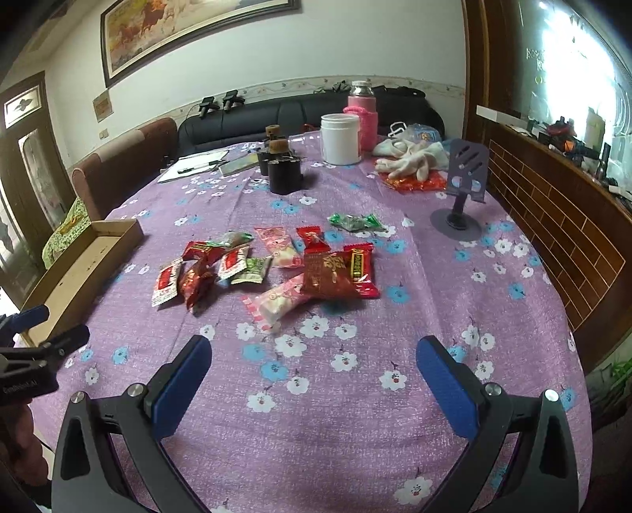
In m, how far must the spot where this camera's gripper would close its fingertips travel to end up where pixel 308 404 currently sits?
0.074

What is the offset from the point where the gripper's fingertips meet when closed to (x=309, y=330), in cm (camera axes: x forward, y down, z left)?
(8.1, 2.1, 0.6)

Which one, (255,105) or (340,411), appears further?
(255,105)

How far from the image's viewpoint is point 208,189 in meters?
0.469

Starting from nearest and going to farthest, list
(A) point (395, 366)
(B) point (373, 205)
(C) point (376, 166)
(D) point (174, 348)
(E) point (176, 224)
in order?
1. (A) point (395, 366)
2. (D) point (174, 348)
3. (B) point (373, 205)
4. (E) point (176, 224)
5. (C) point (376, 166)

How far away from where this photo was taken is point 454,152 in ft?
0.830

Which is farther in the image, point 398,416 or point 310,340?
point 310,340

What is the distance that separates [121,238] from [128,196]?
1.337 metres

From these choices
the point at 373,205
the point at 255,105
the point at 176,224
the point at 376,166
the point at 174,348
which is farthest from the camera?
the point at 255,105

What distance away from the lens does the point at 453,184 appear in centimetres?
27.1

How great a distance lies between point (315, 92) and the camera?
136.2cm

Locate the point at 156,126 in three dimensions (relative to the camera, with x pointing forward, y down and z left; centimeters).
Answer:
(131.9, -105.4, 120.1)

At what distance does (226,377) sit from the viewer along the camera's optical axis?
0.179 metres

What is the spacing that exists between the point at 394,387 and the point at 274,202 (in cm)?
32.1

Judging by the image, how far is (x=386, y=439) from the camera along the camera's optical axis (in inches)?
5.22

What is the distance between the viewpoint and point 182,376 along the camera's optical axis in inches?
3.00

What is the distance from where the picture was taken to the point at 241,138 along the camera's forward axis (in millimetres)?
1369

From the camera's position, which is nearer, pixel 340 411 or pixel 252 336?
pixel 340 411

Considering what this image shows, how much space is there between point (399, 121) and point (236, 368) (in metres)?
1.573

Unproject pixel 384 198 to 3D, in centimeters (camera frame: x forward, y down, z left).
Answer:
(35.3, -10.3, -10.7)

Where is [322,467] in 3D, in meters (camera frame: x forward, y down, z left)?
(0.122, 0.137, -0.005)

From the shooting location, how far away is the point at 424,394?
15.3 cm

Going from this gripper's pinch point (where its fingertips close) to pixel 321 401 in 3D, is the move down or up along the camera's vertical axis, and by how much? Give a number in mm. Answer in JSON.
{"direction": "down", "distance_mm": 65}

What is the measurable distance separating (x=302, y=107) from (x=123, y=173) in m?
1.225

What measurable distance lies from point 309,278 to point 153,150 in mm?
1825

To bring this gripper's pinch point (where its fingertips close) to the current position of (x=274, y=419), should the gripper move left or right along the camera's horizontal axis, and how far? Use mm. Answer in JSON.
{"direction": "left", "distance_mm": 31}
